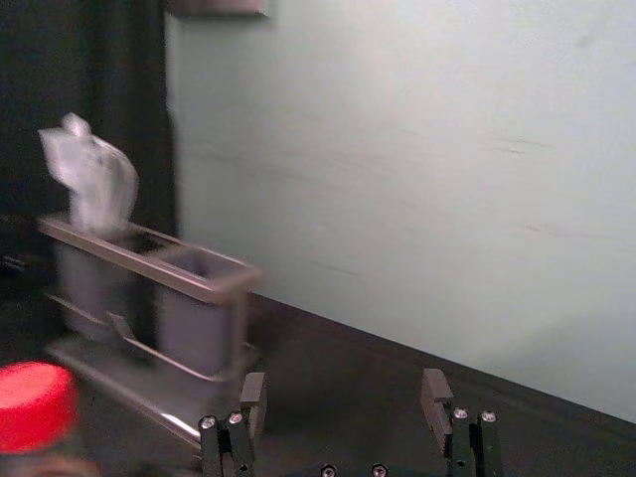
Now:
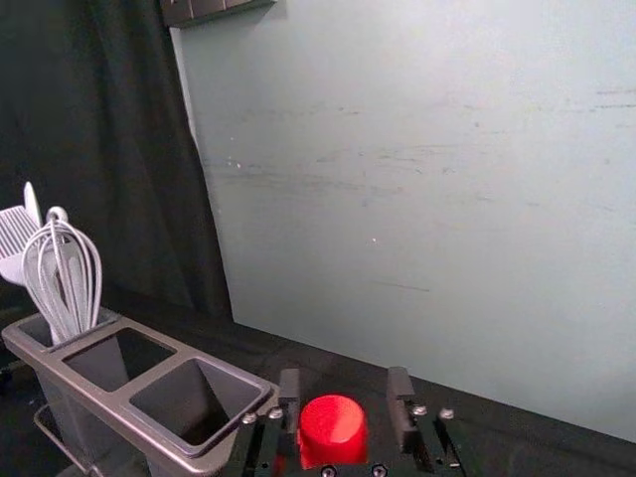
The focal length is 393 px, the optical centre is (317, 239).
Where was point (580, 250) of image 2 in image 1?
[471, 254]
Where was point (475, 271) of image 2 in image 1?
[394, 262]
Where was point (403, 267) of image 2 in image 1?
[339, 253]
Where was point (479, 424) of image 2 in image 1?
[375, 350]
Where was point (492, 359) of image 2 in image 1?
[398, 336]
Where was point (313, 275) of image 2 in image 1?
[262, 252]
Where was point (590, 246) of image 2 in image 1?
[478, 251]
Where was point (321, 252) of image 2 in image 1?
[272, 233]
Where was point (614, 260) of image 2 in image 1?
[492, 264]
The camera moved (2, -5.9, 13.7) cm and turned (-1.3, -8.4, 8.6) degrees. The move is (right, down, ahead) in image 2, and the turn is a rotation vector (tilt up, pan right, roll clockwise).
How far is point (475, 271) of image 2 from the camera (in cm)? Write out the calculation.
Same point in image 1: (394, 262)
Lens distortion: small
Corrected for the turn = (394, 262) rotated by (1.3, 8.4, -8.6) degrees = (458, 237)
Disparity in y = 237 - 271 = -34 px
Pixels from centre = 237 - 239 = -2 px
Depth = (focal length * move down - pixels from centre * move ahead) / disparity = (393 * (-5.9) - (-2) * 13.7) / (-34) = (-2318.7 - (-27.4)) / (-34) = -2291.3 / (-34) = 67.4 cm
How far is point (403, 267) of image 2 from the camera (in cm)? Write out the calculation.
Same point in image 1: (339, 253)
Lens distortion: small
Corrected for the turn = (339, 253) rotated by (1.3, 8.4, -8.6) degrees = (399, 236)
Disparity in y = 236 - 267 = -31 px
Pixels from centre = 236 - 239 = -3 px
Depth = (focal length * move down - pixels from centre * move ahead) / disparity = (393 * (-5.9) - (-3) * 13.7) / (-31) = (-2318.7 - (-41.1)) / (-31) = -2277.6 / (-31) = 73.5 cm
